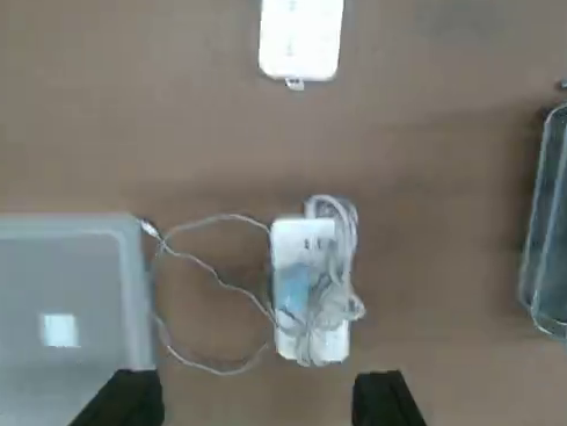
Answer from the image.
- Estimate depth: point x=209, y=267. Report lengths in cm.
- It's roughly 54.4 centimeters from the lens.
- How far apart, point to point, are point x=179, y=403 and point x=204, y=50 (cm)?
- 44.5 centimeters or so.
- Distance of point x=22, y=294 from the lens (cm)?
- The depth is 53.1 centimeters.
